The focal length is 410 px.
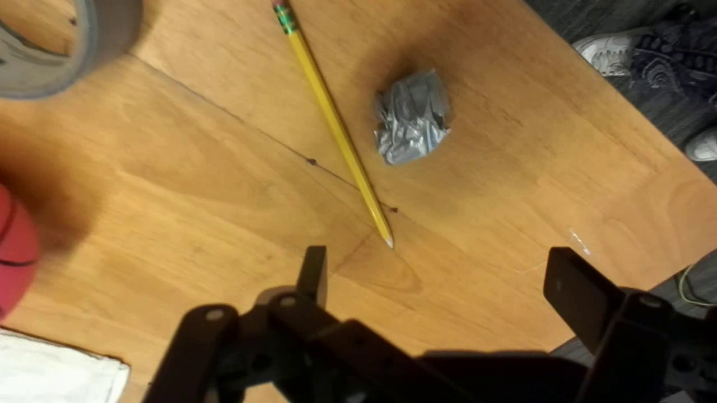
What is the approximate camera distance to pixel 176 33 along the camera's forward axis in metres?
0.22

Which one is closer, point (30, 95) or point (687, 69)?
point (30, 95)

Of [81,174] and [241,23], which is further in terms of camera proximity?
[81,174]

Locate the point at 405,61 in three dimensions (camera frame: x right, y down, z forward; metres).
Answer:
(0.025, -0.080, 0.229)

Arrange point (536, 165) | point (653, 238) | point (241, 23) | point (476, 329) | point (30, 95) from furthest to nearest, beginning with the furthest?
point (476, 329), point (653, 238), point (536, 165), point (241, 23), point (30, 95)

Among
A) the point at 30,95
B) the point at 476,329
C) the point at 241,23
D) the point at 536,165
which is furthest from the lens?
the point at 476,329

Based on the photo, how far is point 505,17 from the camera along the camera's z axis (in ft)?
0.71

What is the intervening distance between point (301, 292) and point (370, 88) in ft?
0.49

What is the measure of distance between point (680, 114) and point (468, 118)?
4.405 ft

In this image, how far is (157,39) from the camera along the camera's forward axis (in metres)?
0.22

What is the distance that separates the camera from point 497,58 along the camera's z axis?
230mm

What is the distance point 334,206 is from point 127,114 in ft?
0.46

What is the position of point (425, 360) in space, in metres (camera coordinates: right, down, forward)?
(0.015, 0.037, 0.096)

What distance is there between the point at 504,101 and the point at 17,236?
30.1 cm

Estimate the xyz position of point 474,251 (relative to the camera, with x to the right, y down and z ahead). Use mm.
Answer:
(88, 36, 314)

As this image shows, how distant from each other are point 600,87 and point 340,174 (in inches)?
6.49

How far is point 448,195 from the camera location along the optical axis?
28.4cm

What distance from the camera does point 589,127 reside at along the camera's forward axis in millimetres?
256

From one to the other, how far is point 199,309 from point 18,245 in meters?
0.21

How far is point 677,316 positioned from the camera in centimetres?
11.7

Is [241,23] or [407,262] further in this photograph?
[407,262]

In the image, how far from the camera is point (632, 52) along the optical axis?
3.410 feet

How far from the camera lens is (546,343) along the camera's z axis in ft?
1.27
